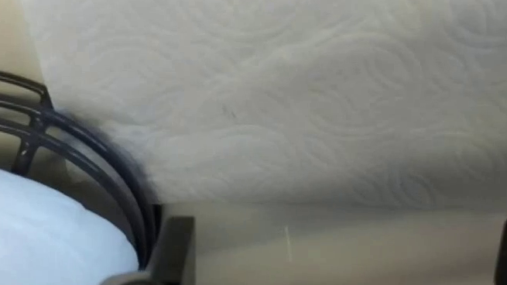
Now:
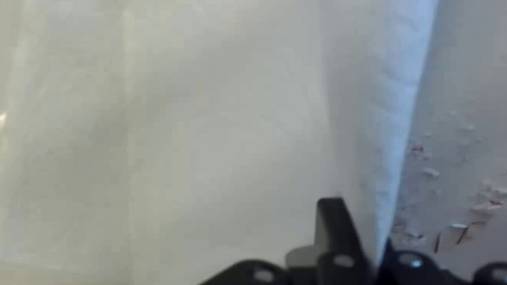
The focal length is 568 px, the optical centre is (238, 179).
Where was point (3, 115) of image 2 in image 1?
out of view
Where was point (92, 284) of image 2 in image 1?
[59, 18]
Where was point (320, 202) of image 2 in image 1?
moved
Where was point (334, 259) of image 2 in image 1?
on the gripper
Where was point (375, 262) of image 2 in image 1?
on the gripper
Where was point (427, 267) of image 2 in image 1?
on the gripper
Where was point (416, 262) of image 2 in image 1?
on the gripper
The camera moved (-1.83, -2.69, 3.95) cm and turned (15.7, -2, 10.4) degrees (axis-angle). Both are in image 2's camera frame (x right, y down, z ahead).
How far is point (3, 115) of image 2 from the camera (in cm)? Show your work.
Same point in image 1: out of view, so can't triangulate
Depth by eye ≈ 19.2 cm
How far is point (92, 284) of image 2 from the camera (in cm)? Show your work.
Same point in image 1: (59, 18)
Lens distortion: small
Without the rotation = (59, 18) rotated by (-15.7, 2, -10.4) degrees = (74, 209)
Disparity in y = 209 - 284 = -75 px
Pixels from centre = 209 - 179 = 30 px
Depth = (focal length * move down - pixels from centre * move ahead) / disparity = (568 * (-2.69) - 30 * 3.95) / (-75) = (-1527.92 - 118.5) / (-75) = -1646.42 / (-75) = 22.0 cm
